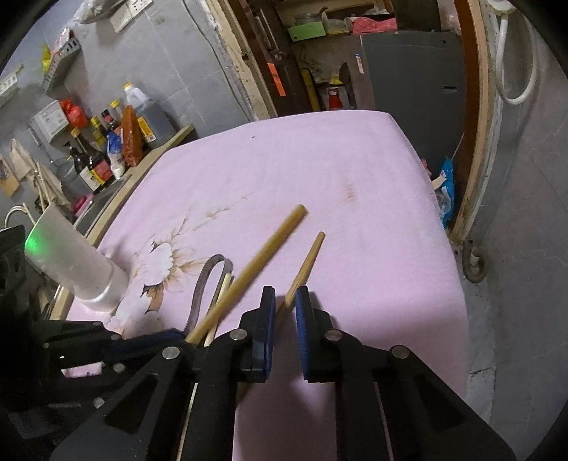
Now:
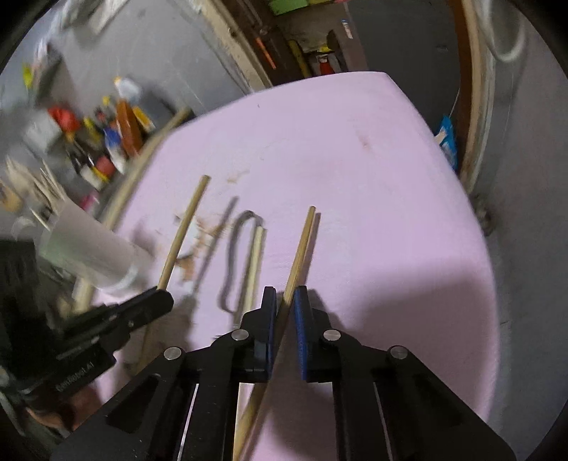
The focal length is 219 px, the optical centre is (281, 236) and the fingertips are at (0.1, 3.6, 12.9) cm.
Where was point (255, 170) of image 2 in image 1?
[235, 209]
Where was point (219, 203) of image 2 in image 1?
[195, 237]
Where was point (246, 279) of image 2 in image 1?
[207, 321]
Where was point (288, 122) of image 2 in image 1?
[279, 160]
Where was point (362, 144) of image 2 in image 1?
[347, 193]
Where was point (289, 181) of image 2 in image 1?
[265, 226]
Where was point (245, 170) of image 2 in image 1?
[226, 206]
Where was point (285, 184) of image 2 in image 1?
[261, 229]
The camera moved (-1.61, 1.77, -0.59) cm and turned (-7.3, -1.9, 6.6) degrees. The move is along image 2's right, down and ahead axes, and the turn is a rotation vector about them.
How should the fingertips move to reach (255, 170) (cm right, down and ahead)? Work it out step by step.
Match in image 1: (235, 209)
Lens distortion: small
Without the rotation = (235, 209) rotated by (7.3, 1.9, -6.6) degrees = (237, 186)
Shift in x = 237 − 255 = -18 px
Pixels from centre = 237 − 281 = -44 px
Depth = (focal length × move right − pixels from centre × move ahead) ÷ shift = (219 × (-1.61) − (-44) × (-0.59)) ÷ (-18) = (-352.59 − 25.96) ÷ (-18) = -378.55 ÷ (-18) = 21.0 cm
Right of the camera ≈ -2.7 cm
Down from the camera ≈ -6.6 cm
From the fingertips = (right, down, depth) − fingertips = (-2.7, -6.6, 21.0) − (0.1, 3.6, 12.9) = (-2.8, -10.2, 8.1) cm
Between the fingers? no
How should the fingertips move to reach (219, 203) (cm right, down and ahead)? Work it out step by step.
Match in image 1: (195, 237)
Lens distortion: too large to triangulate
Depth by eye ≈ 20.7 cm
Right of the camera ≈ -6.1 cm
Down from the camera ≈ -3.3 cm
From the fingertips = (right, down, depth) − fingertips = (-6.1, -3.3, 20.7) − (0.1, 3.6, 12.9) = (-6.2, -6.9, 7.8) cm
Between the fingers? no
